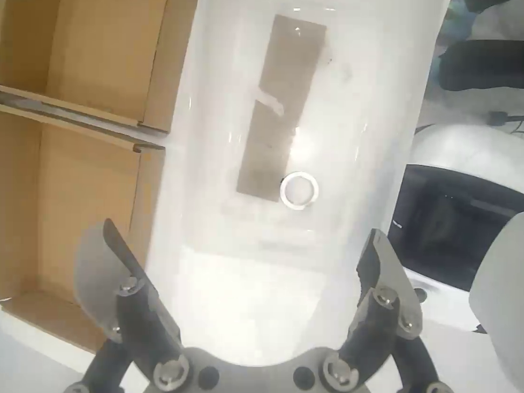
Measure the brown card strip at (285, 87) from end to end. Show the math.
True size ≈ 21.5 cm
Endpoints: (259, 197), (301, 21)
Apparent size = √((301 − 259)² + (197 − 21)²) = 181 px
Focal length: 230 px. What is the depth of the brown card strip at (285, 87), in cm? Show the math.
Distance = focal length × true size / apparent size = 230 × 21.5 / 181 = 27.3 cm
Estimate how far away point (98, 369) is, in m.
0.068
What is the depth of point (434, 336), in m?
1.072
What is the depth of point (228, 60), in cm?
27.2
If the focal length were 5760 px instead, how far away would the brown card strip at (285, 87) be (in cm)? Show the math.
Distance = focal length × true size / apparent size = 5760 × 21.5 / 181 = 684.2 cm
